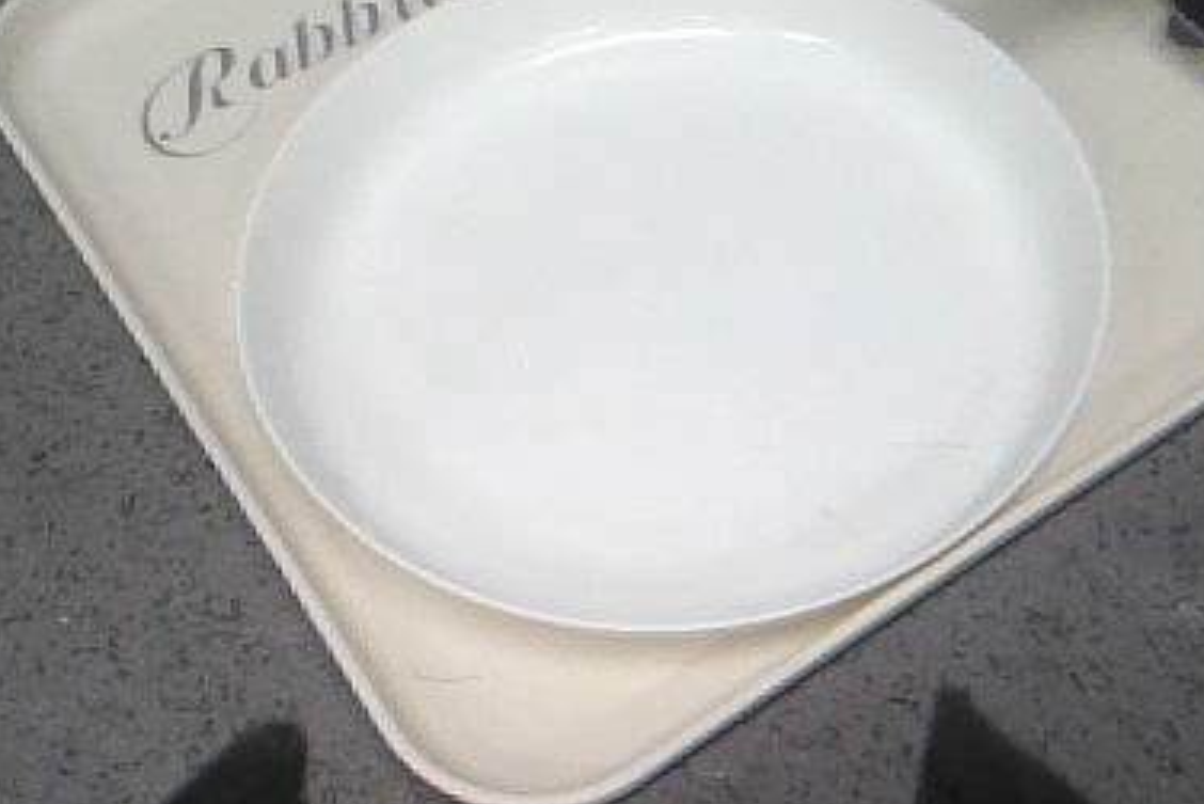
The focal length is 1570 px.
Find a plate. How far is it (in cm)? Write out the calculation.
Pixel: (677, 273)
Opposite edges: (241, 288), (1106, 288)
Span in the image = 1106 − 241 = 865 px
Physical span ≈ 18.3 cm
Depth = focal length × physical span ÷ span in the image = 1570 × 18.3 ÷ 865 = 33.2 cm
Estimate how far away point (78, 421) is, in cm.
34.6
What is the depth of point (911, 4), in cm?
36.8
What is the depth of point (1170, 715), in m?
0.295
